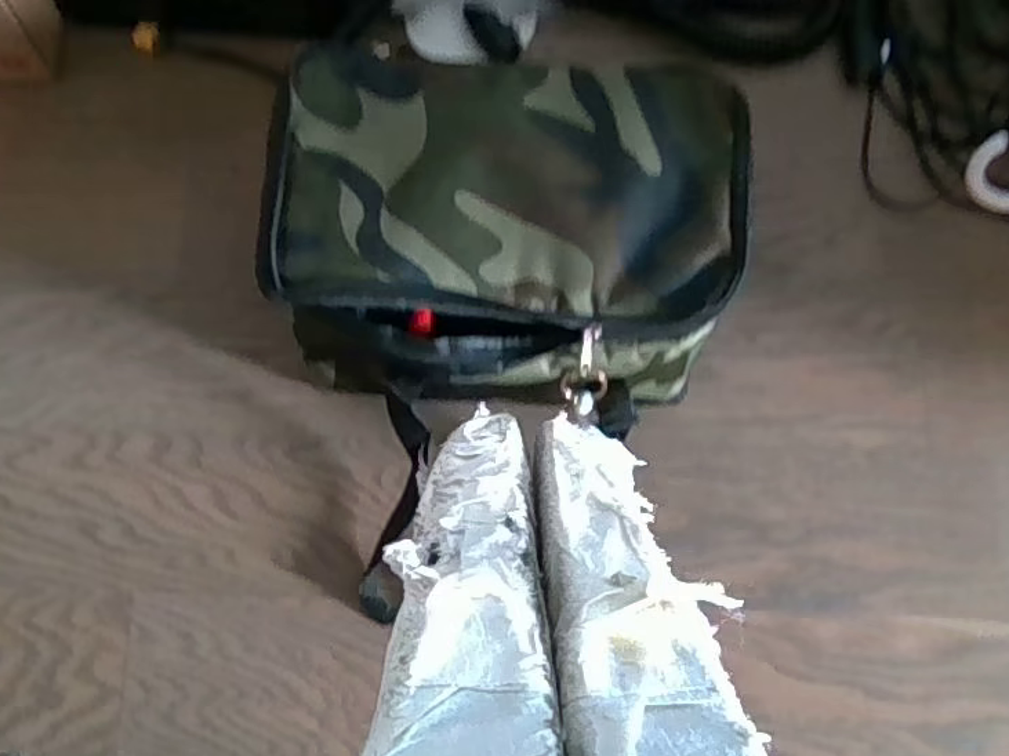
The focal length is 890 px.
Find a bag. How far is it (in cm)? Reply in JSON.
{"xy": [505, 232], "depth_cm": 55.9}
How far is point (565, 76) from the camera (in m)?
0.586
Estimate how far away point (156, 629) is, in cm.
67.7
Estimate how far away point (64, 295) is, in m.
0.747
